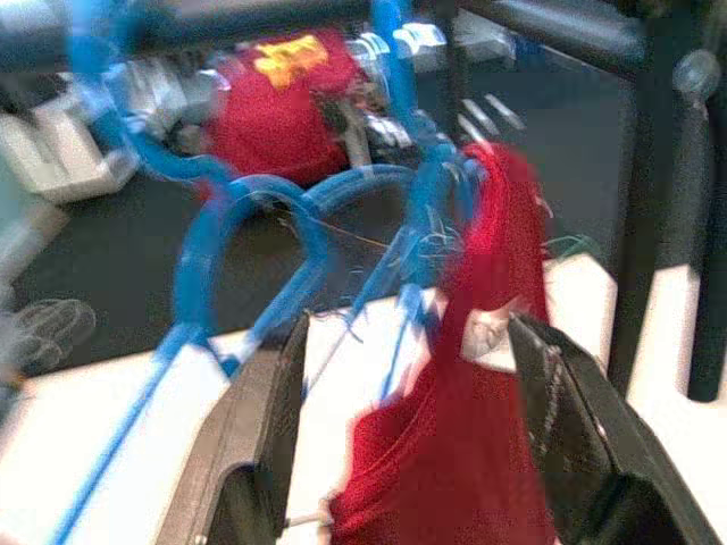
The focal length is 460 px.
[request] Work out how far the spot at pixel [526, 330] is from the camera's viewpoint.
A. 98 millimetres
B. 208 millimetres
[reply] A.
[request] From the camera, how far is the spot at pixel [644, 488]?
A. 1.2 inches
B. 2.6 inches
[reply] B.
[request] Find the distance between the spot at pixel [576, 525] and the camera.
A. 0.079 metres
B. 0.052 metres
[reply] A.
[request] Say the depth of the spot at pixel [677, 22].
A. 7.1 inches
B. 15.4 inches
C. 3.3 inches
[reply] A.
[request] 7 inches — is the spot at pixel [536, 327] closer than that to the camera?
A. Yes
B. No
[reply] A.
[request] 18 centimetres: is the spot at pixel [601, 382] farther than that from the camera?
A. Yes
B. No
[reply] B.
